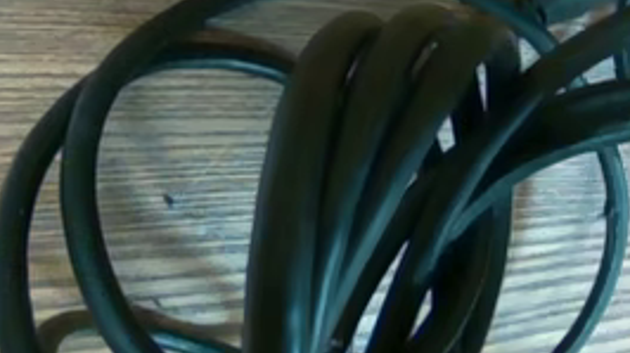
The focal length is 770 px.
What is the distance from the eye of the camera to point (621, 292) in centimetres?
27.3

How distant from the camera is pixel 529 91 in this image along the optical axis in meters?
0.120

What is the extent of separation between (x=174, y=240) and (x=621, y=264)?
0.150 meters

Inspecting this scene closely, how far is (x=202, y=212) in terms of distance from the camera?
0.581ft

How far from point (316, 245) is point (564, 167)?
172 millimetres

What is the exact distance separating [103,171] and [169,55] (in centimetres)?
2.9

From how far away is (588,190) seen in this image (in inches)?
9.53

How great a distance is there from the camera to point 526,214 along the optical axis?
0.232m

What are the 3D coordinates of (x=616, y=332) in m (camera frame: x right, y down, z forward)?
(0.107, 0.055, 0.282)

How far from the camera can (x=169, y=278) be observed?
18.0 centimetres

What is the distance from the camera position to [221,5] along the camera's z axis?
0.504 feet

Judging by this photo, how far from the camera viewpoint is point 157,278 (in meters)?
0.178

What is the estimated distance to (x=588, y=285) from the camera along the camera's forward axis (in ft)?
0.859

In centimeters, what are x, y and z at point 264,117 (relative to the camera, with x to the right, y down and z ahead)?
(-1.2, -1.4, 17.5)

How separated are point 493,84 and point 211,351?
0.106m

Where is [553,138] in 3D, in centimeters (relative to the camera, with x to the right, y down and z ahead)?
(3.7, -0.6, 12.2)
